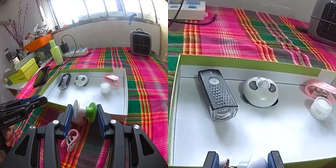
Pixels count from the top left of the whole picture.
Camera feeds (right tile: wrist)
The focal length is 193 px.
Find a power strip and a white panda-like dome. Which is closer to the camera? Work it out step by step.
Power strip: pixel (168, 9), depth ≈ 35.2 cm
White panda-like dome: pixel (260, 92), depth ≈ 22.8 cm
Comparison: 22.8 < 35.2
Closer: white panda-like dome
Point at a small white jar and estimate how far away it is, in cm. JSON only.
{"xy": [319, 107], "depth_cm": 23.5}
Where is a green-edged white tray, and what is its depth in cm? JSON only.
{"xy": [274, 138], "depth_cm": 20.5}
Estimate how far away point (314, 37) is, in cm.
45.4
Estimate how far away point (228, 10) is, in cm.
47.6
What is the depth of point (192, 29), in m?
0.34
